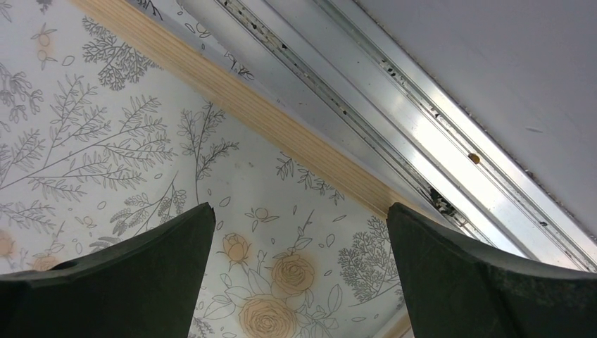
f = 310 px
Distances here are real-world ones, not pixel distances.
I want to know how far the spot at (43, 179) is from the spot at (371, 172). Reply in plain English.
=> Best guess: 8.3 inches.
How do the spot at (476, 78) and the spot at (308, 270) compare, which is closer to the camera? Reply in plain English.
=> It looks like the spot at (476, 78) is nearer.
Could you estimate how far the spot at (445, 64) is from the camera? Reply in plain English.
=> That's 6.3 inches.
